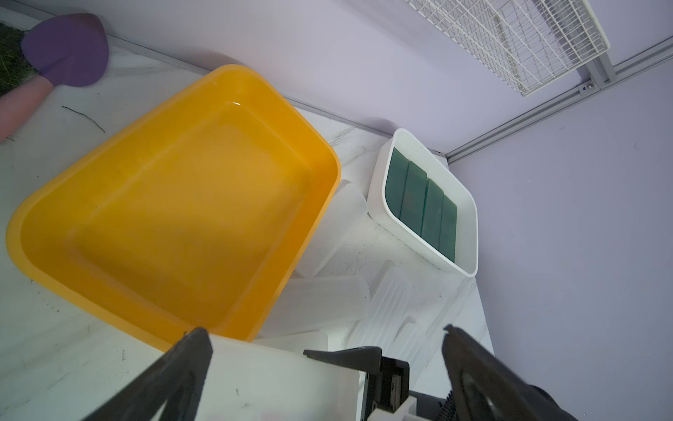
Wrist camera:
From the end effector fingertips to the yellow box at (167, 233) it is 12.4 in.
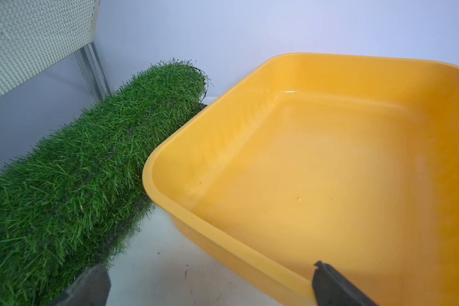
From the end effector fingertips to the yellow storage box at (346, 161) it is 9.6 in.
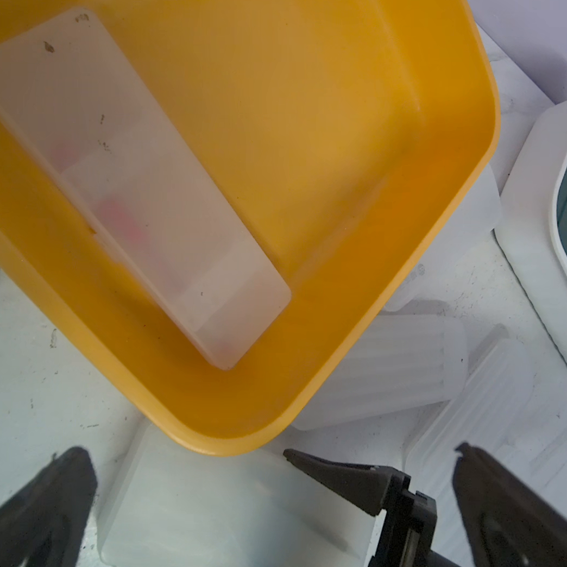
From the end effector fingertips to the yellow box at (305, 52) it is 11.4 in.
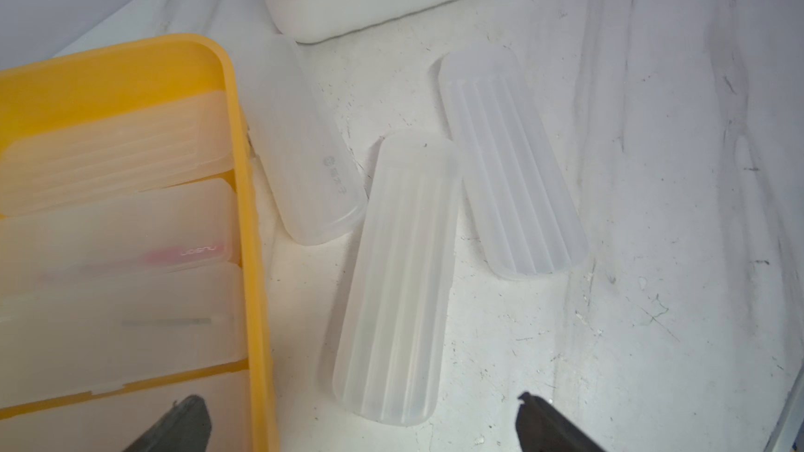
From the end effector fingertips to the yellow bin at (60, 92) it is 14.3 in.
